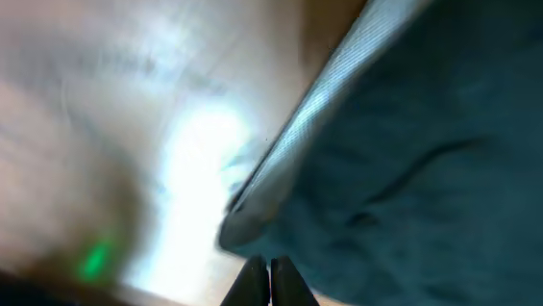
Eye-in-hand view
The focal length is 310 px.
The strip at pixel 296,141 lies at roughly 14.7 centimeters from the camera.
The depth of the spot at 493,262 is 19.0 centimeters.
In this image, the depth of the spot at 21,116 is roughly 14.0 centimeters.
The camera sees the spot at 443,170 at a depth of 15.5 centimeters.
The distance from the strip at pixel 296,141 to the spot at 344,164 is 2.7 centimeters.
